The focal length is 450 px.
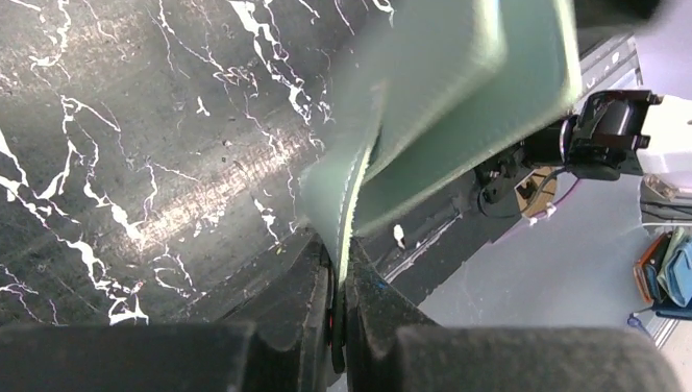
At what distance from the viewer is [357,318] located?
0.082 m

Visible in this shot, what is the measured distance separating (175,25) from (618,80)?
2.134 feet

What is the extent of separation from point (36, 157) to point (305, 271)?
274 millimetres

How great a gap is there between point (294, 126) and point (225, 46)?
0.087m

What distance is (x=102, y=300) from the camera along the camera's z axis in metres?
0.325

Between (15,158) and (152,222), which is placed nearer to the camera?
(15,158)

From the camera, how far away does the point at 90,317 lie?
0.322 m

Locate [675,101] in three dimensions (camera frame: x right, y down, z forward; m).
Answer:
(0.311, -0.089, 0.420)

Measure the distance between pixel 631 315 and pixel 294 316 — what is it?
0.883 metres

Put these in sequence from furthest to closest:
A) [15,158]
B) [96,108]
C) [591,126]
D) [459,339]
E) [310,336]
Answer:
[591,126] > [96,108] > [15,158] > [310,336] > [459,339]

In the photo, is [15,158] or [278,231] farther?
[278,231]

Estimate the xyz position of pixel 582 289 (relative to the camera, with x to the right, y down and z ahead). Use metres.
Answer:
(0.359, 0.142, 0.684)

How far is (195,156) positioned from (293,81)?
10.7 cm

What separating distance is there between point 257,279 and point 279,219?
0.056m

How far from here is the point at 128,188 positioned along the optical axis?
1.073 ft

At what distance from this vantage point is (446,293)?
520mm

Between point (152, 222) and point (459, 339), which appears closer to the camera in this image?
point (459, 339)

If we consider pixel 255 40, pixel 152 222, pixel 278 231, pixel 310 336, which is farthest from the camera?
pixel 278 231

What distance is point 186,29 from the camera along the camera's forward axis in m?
0.338

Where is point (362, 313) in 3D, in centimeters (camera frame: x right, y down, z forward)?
(0.3, 2.2, 8.4)

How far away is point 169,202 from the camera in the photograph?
344 millimetres

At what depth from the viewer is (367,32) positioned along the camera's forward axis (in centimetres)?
42.8

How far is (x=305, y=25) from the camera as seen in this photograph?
1.288 ft
